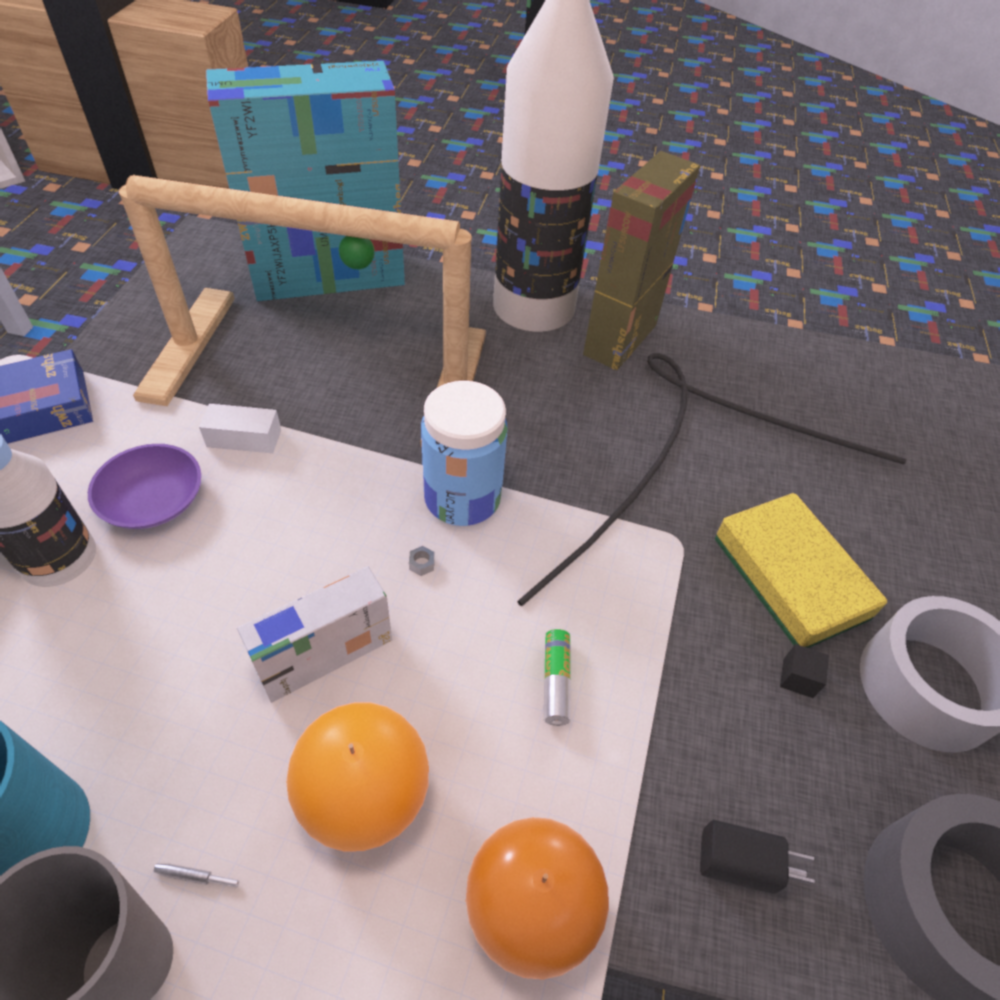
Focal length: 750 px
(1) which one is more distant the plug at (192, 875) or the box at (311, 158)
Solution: The box.
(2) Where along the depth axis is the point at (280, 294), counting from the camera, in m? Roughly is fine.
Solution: 0.77 m.
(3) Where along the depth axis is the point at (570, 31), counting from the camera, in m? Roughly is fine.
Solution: 0.57 m.
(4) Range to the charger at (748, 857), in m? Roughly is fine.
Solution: 0.44 m.
